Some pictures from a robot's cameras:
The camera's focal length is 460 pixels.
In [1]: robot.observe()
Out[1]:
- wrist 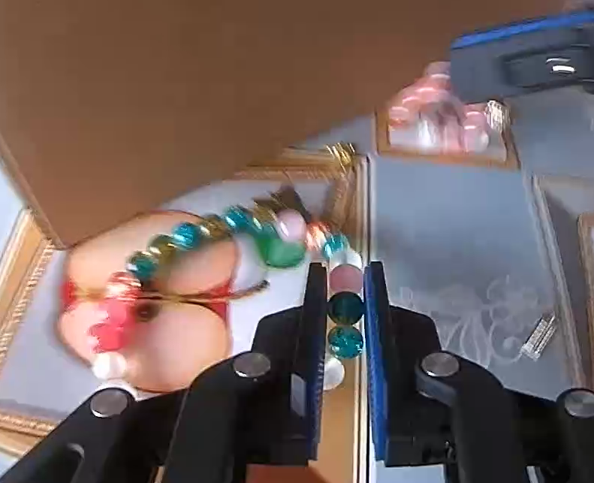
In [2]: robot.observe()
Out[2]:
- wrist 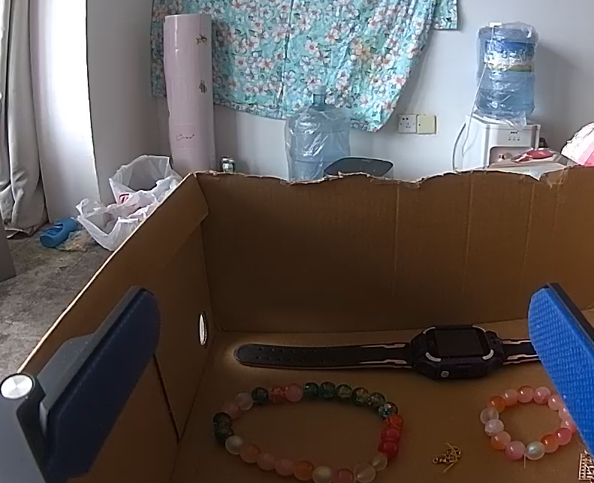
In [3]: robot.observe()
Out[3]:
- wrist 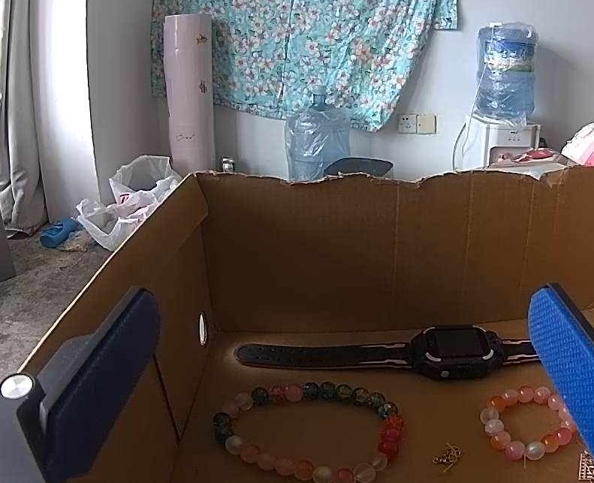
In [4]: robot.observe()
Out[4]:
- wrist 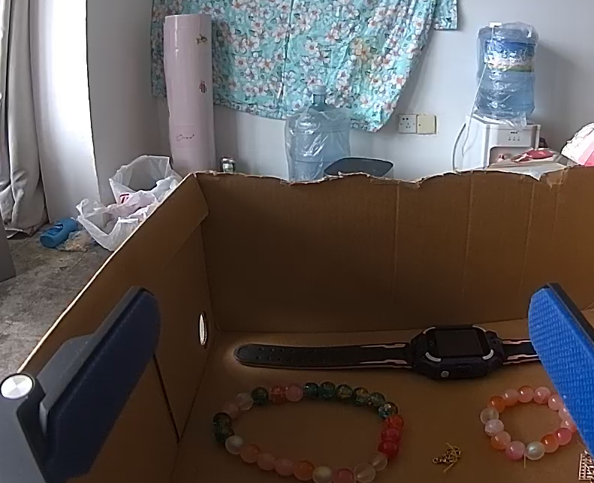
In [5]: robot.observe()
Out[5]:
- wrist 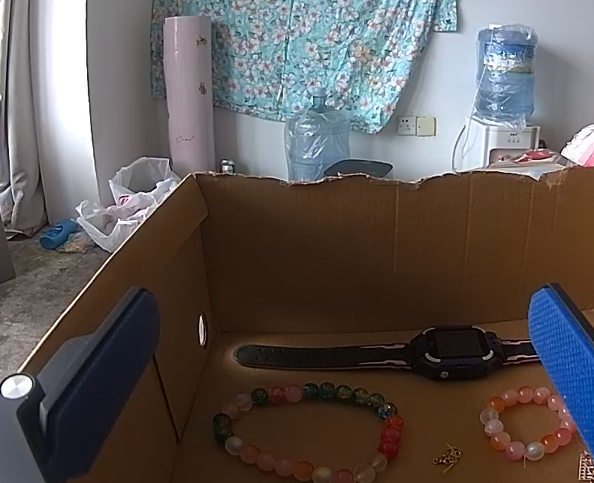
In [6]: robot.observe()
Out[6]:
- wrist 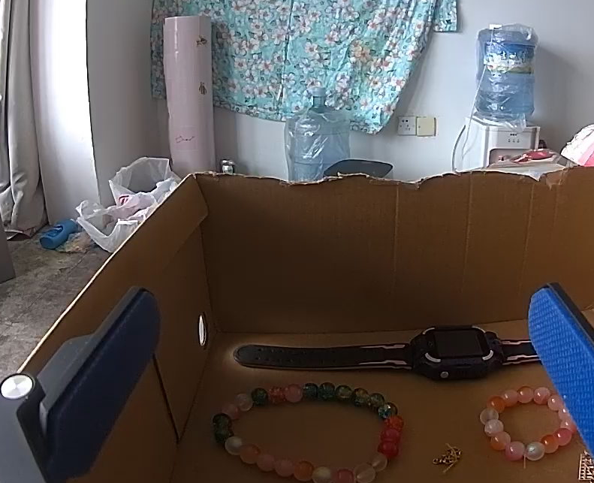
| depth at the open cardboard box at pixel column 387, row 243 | 33.3 centimetres |
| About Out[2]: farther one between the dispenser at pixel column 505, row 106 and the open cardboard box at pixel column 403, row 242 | the dispenser |
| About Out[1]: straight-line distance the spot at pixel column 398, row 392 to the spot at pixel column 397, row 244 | 10.5 centimetres |
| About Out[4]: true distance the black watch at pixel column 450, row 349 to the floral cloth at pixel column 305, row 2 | 227.6 centimetres |
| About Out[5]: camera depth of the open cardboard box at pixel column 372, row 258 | 33.8 centimetres |
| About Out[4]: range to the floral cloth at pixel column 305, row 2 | 216.5 centimetres |
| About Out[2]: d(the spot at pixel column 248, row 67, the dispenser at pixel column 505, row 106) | 135.6 centimetres |
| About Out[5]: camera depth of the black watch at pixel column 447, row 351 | 30.5 centimetres |
